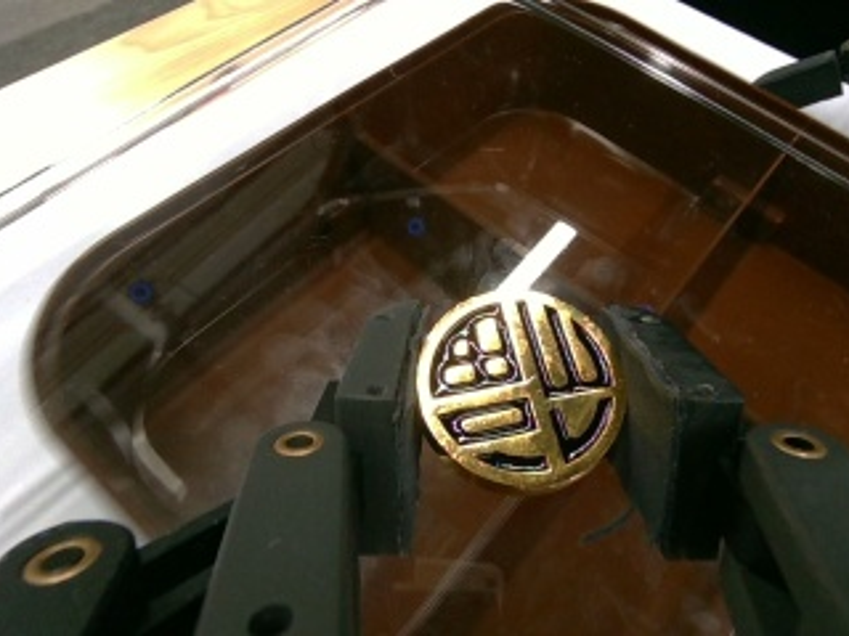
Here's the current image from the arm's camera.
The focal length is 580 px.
| object width the gold knob | 3.2 cm |
